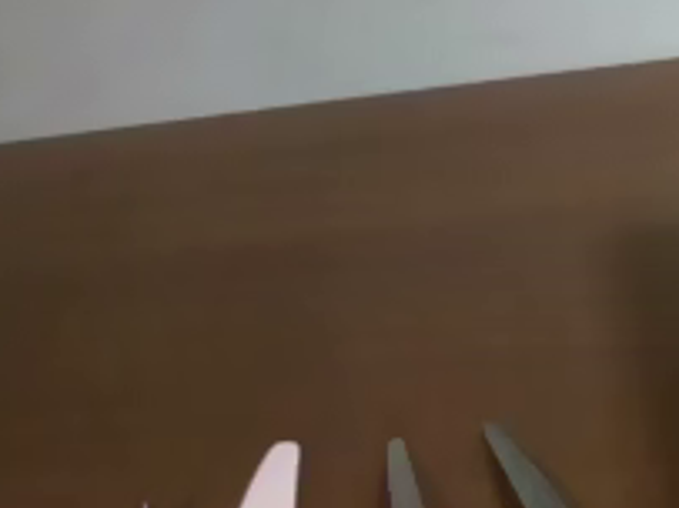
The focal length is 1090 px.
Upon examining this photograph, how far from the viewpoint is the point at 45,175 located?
0.625 metres

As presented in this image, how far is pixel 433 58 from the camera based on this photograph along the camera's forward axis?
0.619 m

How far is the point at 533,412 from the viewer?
36.7 centimetres

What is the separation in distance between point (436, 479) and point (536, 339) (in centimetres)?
8.0

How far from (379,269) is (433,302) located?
4.0cm

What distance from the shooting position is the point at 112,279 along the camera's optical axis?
1.672 feet

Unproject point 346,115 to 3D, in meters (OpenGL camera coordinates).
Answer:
(0.005, 0.076, -0.614)

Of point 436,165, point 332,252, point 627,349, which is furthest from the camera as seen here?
point 436,165

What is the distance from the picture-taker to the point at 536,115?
0.566 metres

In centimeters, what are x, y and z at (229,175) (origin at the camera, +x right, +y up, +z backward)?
(-5.5, 4.0, -57.9)

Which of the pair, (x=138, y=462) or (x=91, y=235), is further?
(x=91, y=235)

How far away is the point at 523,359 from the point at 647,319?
50 millimetres

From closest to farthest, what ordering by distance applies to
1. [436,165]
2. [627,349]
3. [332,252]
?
[627,349], [332,252], [436,165]

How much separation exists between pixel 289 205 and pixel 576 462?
9.31 inches

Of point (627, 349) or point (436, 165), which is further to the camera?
point (436, 165)

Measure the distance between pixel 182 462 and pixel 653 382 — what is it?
16.7cm

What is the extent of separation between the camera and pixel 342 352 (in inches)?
16.62

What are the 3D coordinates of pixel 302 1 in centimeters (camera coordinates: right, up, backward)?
(-1.8, 13.7, -61.3)

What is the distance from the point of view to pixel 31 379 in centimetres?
45.2

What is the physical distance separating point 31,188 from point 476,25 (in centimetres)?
25.7

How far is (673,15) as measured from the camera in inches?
23.10

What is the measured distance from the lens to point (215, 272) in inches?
19.53

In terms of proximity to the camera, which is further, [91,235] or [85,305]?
[91,235]
